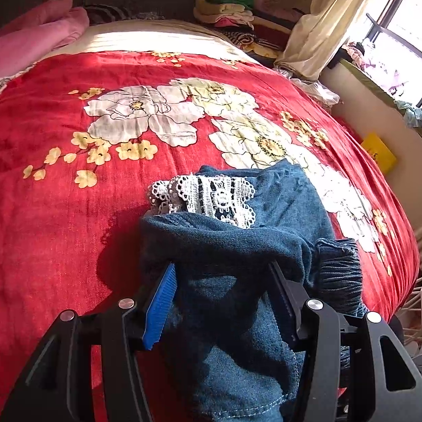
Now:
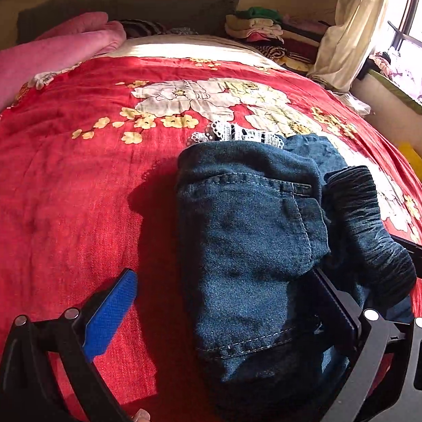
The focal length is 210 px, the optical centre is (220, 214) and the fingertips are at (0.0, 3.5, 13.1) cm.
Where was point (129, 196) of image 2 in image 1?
[92, 262]
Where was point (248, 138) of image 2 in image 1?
[218, 196]
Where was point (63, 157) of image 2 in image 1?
[17, 205]
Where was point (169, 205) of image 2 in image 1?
[135, 273]
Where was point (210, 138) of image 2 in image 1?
[174, 196]
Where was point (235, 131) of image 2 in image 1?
[203, 188]
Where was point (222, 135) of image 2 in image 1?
[189, 196]
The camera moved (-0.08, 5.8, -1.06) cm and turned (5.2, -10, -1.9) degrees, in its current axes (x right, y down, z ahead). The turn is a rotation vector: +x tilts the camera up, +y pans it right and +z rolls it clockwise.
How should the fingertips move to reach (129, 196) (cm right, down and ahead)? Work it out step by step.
Same point in image 1: (92, 262)
Lens distortion: too large to triangulate
Estimated depth ≈ 14.9 cm
Right of the camera ≈ -6.9 cm
Down from the camera ≈ -1.4 cm
Offset = (right, down, depth) - fingertips = (-6.9, -1.4, 14.9) - (0.0, 3.5, 13.1) = (-6.9, -4.9, 1.8) cm
Between the fingers? no
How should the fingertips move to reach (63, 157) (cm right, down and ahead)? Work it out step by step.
Same point in image 1: (17, 205)
Lens distortion: too large to triangulate
Estimated depth ≈ 16.3 cm
Right of the camera ≈ -15.9 cm
Down from the camera ≈ -5.8 cm
Offset = (right, down, depth) - fingertips = (-15.9, -5.8, 16.3) - (0.0, 3.5, 13.1) = (-15.9, -9.3, 3.2) cm
Between the fingers? no
